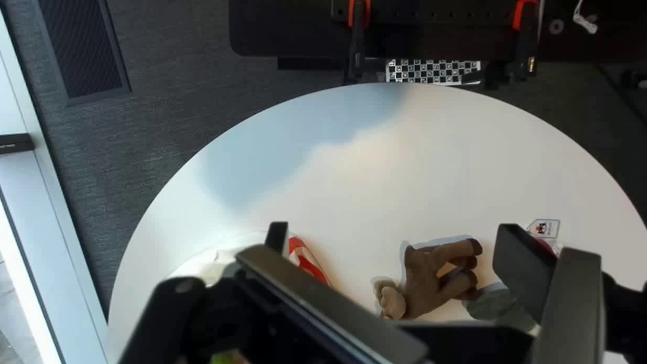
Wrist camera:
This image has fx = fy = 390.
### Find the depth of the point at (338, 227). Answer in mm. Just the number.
639

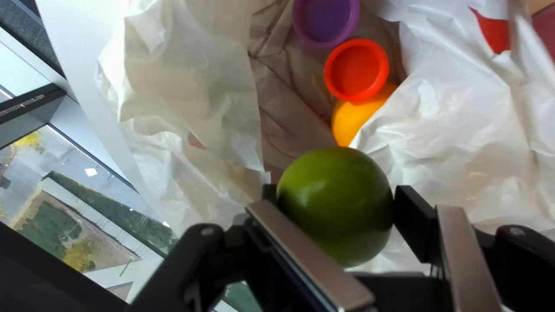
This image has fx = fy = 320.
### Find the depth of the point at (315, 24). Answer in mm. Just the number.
245

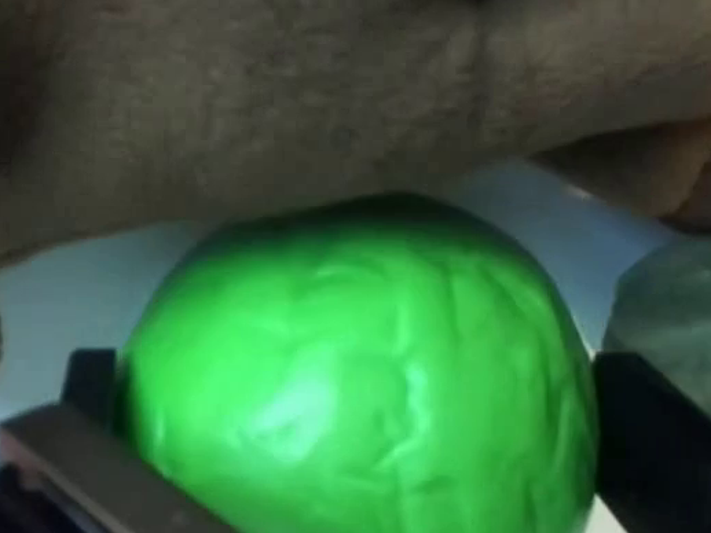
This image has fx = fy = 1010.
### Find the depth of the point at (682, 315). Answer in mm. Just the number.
181

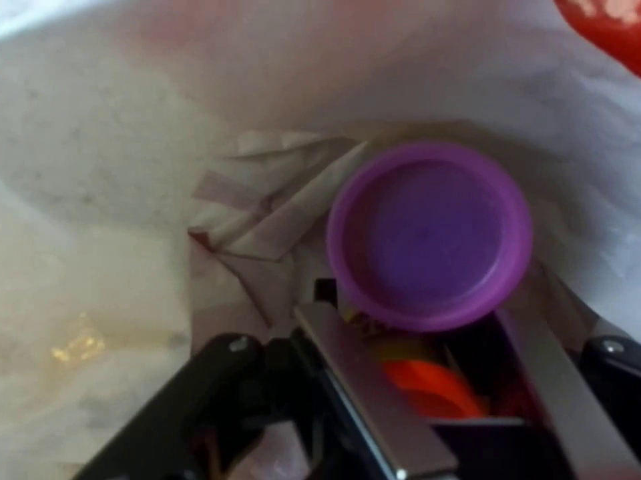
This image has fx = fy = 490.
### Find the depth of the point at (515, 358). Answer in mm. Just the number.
116

